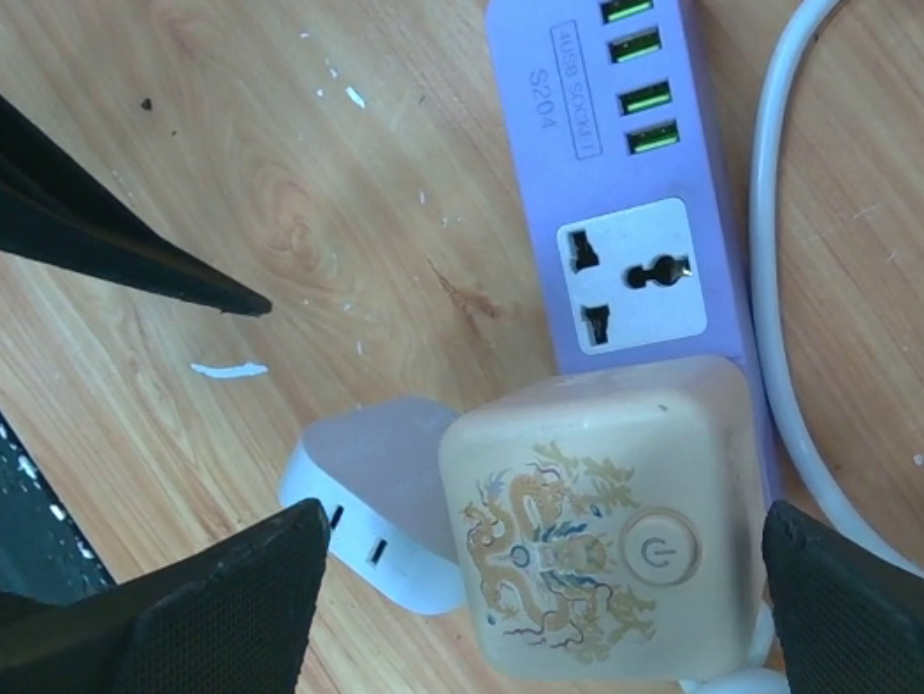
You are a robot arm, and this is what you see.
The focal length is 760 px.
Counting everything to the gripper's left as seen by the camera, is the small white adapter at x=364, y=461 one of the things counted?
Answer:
yes
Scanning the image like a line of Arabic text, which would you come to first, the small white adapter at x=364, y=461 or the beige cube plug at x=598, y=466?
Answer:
the beige cube plug
